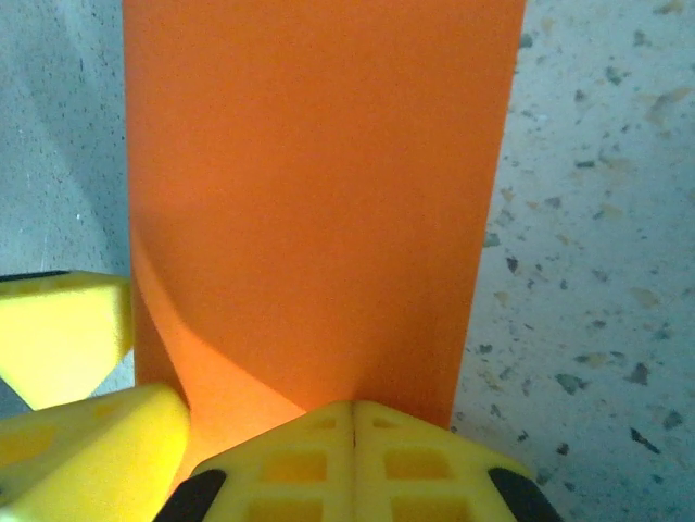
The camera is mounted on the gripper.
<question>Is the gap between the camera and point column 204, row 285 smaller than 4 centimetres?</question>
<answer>no</answer>
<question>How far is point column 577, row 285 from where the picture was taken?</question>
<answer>roughly 6.6 centimetres</answer>
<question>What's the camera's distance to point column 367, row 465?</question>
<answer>roughly 6.5 centimetres</answer>
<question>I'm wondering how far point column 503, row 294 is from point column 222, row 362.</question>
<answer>roughly 7.0 centimetres</answer>
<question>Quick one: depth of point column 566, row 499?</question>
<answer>roughly 7.1 centimetres</answer>
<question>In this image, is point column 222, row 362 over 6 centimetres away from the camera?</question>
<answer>yes</answer>
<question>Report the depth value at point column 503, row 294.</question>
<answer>roughly 7.4 centimetres</answer>
